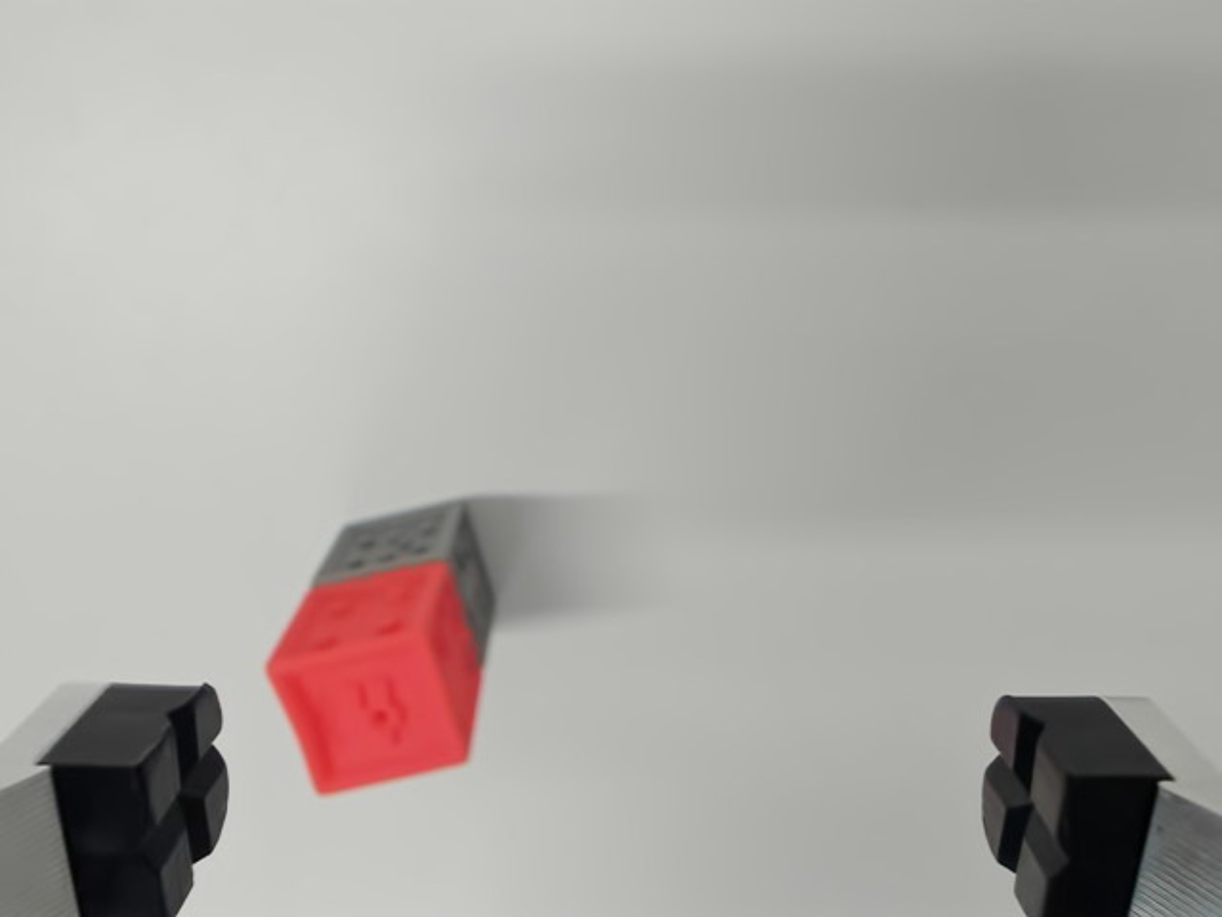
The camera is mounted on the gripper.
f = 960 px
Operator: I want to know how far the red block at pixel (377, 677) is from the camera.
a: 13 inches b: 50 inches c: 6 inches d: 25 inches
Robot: a
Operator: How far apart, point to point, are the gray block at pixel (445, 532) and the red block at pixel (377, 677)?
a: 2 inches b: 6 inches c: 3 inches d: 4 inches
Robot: c
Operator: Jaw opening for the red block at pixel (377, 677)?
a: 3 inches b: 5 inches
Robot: a
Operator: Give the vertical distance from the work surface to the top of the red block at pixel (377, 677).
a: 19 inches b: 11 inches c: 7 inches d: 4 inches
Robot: d
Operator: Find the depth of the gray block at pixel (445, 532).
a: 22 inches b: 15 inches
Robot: b
